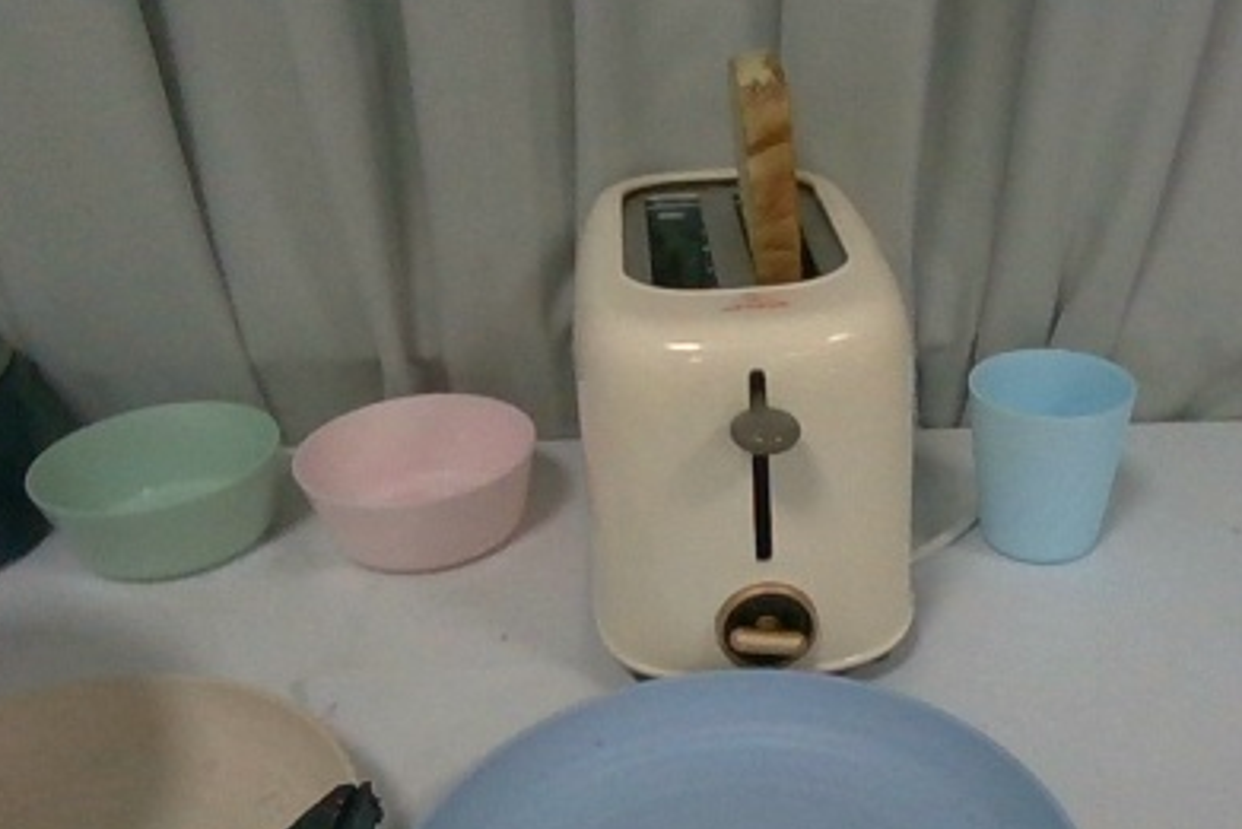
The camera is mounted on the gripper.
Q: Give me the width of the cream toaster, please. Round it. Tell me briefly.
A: 0.13 m or so.
